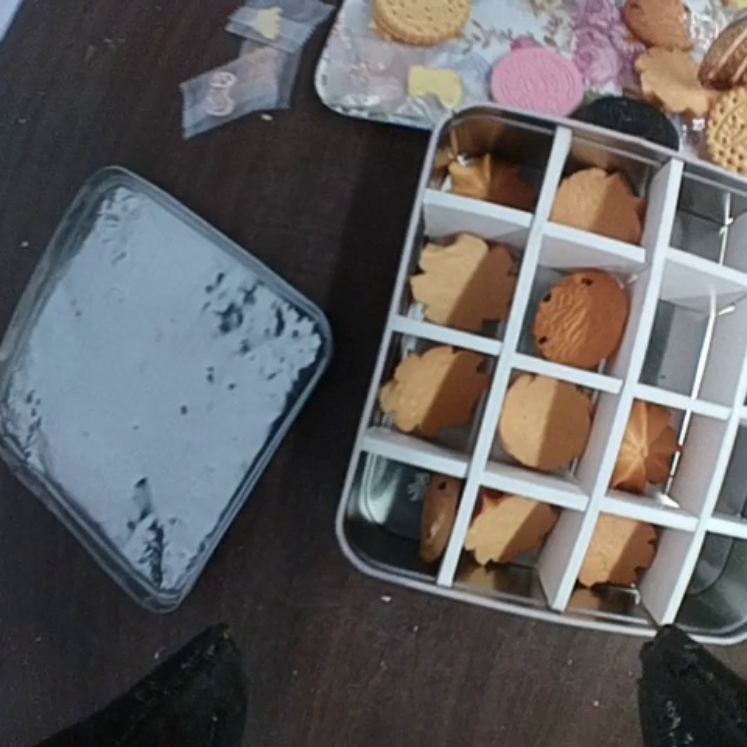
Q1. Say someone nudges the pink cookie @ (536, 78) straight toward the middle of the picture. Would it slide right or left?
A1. Left

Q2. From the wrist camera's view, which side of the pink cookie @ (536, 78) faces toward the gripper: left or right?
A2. Left

